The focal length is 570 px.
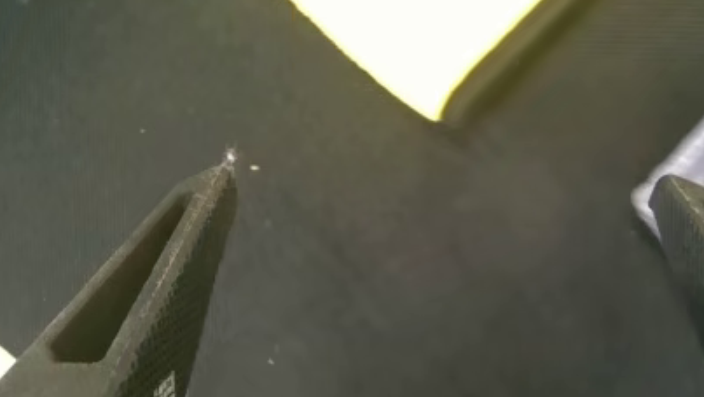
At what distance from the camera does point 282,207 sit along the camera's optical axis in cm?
22.8

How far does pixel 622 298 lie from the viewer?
216 millimetres

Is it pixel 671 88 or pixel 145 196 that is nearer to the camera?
pixel 671 88

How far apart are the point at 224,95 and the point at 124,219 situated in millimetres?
67

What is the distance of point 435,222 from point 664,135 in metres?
0.092

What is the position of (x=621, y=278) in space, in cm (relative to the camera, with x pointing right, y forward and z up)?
(10.7, 21.5, -3.2)

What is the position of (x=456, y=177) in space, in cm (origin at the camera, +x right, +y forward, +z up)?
(4.1, 21.6, 0.8)

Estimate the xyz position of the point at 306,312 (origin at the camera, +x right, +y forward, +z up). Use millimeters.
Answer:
(-18, 236, -47)

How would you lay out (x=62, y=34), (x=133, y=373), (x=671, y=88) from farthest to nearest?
1. (x=62, y=34)
2. (x=671, y=88)
3. (x=133, y=373)

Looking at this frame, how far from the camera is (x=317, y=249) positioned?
0.229m

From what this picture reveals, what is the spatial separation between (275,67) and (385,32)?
43mm

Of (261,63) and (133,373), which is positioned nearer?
(133,373)

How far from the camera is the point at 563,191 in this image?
21.1 cm

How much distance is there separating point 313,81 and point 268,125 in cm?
2.4

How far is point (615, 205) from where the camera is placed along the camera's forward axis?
0.210 metres

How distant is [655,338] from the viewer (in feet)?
0.714

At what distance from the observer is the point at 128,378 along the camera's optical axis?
3.11 inches

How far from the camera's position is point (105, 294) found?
91mm

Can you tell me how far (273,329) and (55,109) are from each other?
0.402 feet

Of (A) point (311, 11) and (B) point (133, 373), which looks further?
(A) point (311, 11)

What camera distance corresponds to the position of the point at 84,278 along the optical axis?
0.247 meters

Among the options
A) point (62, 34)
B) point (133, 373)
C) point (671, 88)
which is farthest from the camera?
point (62, 34)

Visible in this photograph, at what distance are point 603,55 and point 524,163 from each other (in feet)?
0.157
